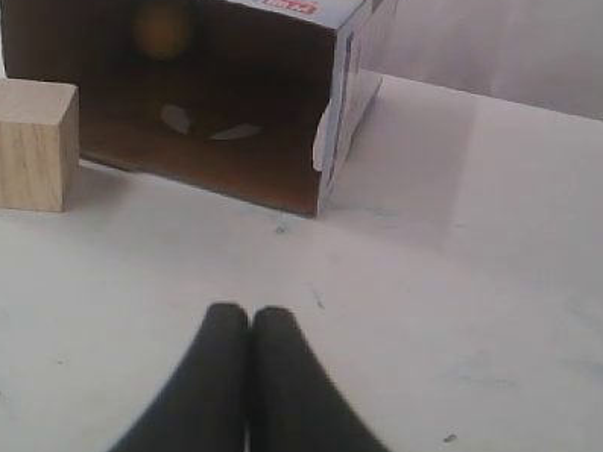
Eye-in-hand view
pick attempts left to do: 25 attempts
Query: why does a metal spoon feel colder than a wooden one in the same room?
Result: metal conducts heat away from your hand faster than wood does.
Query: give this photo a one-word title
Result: workspace
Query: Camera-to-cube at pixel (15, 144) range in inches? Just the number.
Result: 16.9
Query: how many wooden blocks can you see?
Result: there's one wooden block in view.
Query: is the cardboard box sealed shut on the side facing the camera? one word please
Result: no
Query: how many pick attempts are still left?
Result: there are 25 attempts left.
